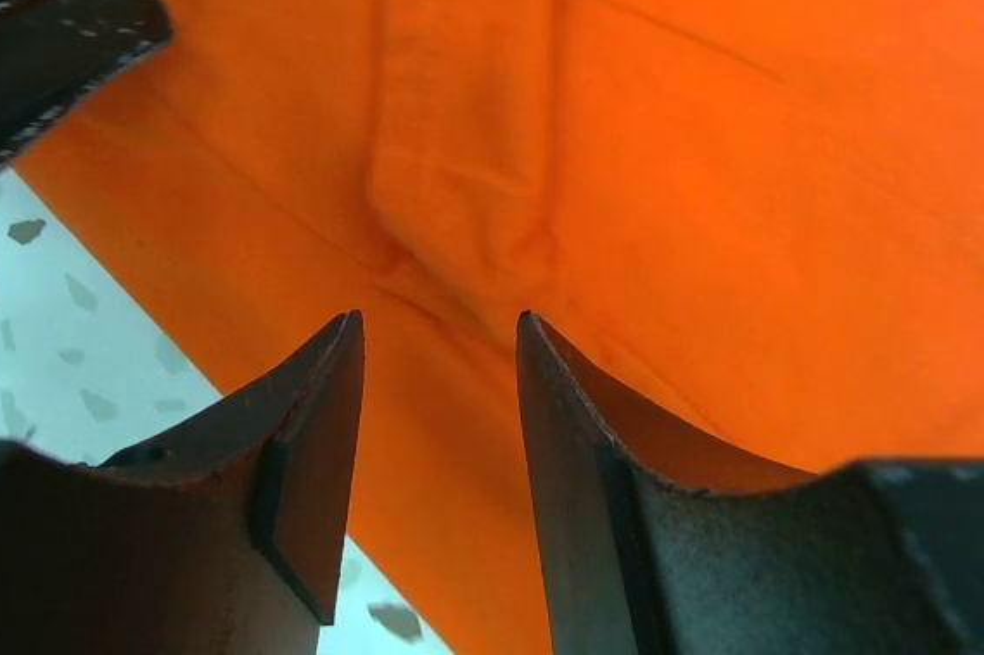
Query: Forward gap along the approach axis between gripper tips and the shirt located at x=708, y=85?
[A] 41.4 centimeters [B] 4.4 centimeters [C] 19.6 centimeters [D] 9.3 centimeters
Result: D
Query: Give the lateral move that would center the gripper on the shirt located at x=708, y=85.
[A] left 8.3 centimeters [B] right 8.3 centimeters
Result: B
